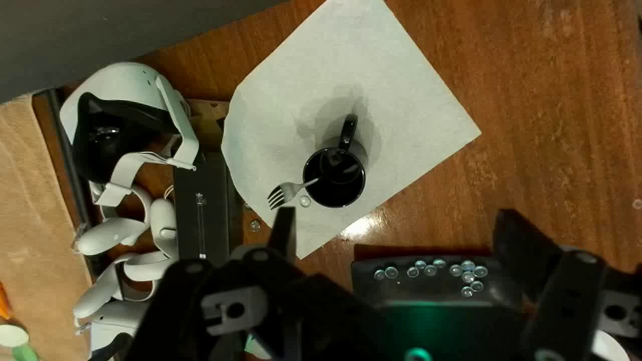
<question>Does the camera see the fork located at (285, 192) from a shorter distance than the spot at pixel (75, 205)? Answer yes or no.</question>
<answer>Yes</answer>
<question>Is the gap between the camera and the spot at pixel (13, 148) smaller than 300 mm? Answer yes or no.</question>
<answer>No</answer>
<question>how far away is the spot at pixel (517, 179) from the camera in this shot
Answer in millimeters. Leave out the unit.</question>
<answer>533</answer>
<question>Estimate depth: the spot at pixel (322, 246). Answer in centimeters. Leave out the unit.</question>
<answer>61.5</answer>
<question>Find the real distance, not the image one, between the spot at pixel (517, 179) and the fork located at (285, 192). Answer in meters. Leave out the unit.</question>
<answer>0.337</answer>
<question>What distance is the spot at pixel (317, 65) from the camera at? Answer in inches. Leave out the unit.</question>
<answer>20.9</answer>
